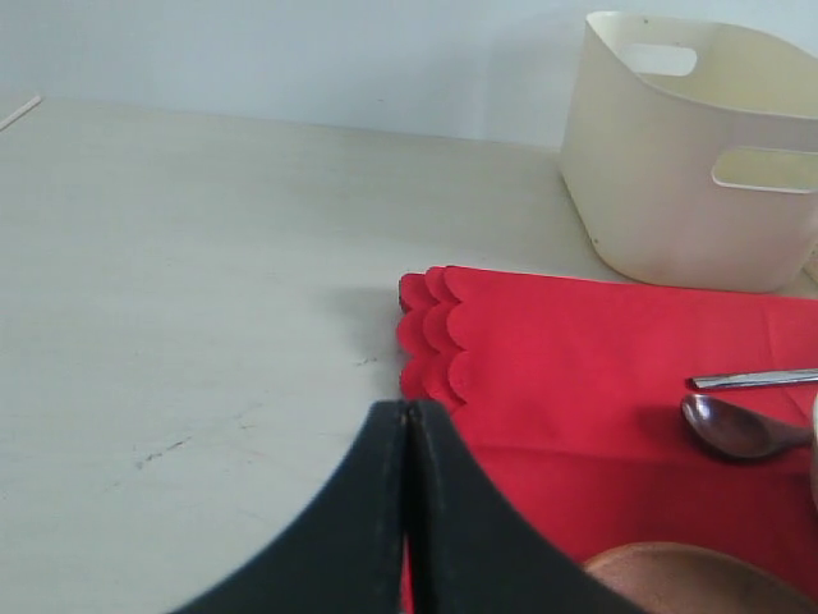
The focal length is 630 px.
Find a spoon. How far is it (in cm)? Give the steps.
Location: (743, 434)
Edge pixels: (684, 415), (789, 448)
Size in the image = sqrt((789 - 684)^2 + (448 - 415)^2) = 110 px
True size: about 6.0 cm
Distance from the camera = focal length * true size / size in the image = 630 * 6.0 / 110 = 34.4 cm
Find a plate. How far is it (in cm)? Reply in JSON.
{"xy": [669, 578], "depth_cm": 27.7}
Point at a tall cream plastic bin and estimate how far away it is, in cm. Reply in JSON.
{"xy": [688, 165], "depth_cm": 40.9}
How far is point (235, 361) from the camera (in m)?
0.375
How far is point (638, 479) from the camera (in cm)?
32.5
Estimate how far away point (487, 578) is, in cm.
6.5
